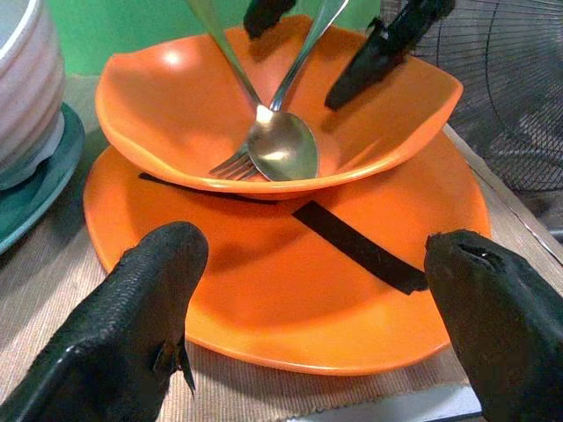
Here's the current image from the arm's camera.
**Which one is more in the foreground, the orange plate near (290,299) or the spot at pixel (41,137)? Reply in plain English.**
In this photo, of the orange plate near (290,299) and the spot at pixel (41,137), the one closer to the camera is the orange plate near (290,299).

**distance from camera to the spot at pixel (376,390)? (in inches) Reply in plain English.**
Measured from the camera, the spot at pixel (376,390) is 5.1 inches away.

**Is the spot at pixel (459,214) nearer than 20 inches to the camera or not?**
yes

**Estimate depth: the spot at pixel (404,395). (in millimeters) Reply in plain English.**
The range from the camera to the spot at pixel (404,395) is 129 millimeters.

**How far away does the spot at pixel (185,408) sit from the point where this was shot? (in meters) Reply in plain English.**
In this image, the depth of the spot at pixel (185,408) is roughly 0.130 meters.

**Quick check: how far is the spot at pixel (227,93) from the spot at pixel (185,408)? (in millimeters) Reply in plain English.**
Straight-line distance, the spot at pixel (227,93) to the spot at pixel (185,408): 184 millimeters.

